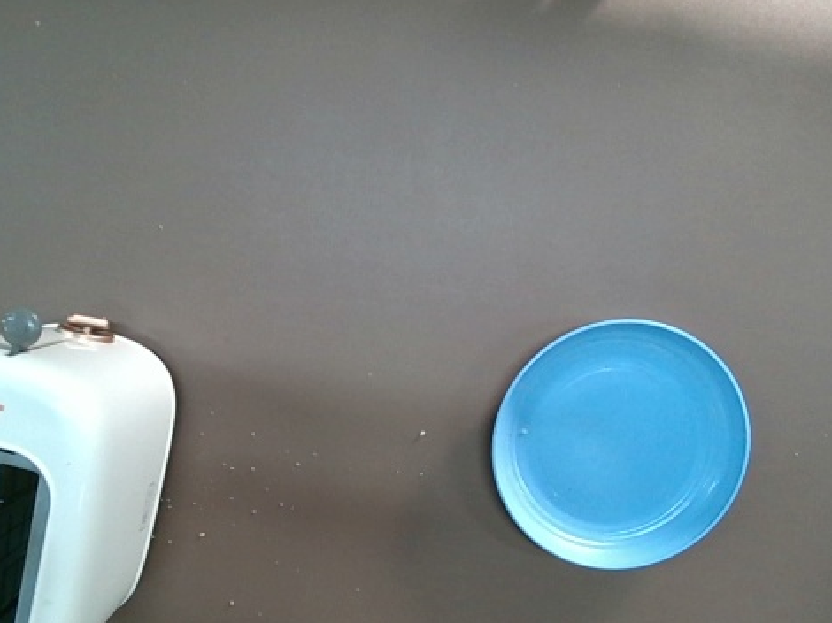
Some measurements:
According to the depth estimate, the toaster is 386 millimetres from the camera.
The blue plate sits 547 millimetres from the camera.
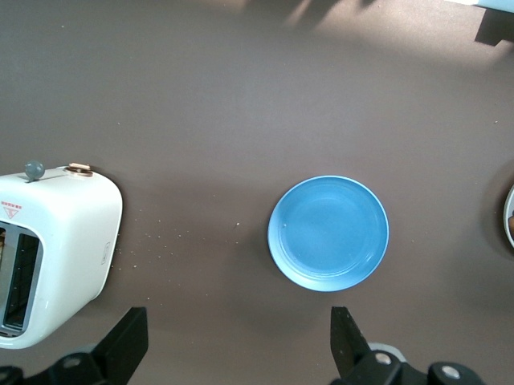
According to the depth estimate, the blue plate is 533 millimetres from the camera.
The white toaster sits 378 millimetres from the camera.
